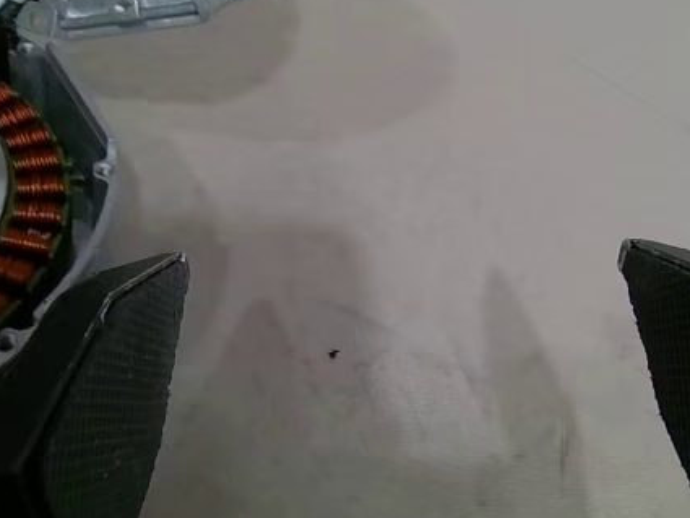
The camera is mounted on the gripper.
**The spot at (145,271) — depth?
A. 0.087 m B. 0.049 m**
A

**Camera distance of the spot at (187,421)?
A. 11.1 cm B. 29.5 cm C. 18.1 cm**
A

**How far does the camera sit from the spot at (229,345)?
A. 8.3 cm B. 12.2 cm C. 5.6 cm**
B

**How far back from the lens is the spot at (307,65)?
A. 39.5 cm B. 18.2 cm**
B

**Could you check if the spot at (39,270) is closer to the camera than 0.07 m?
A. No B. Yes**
A

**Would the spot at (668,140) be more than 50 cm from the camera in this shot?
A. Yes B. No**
B

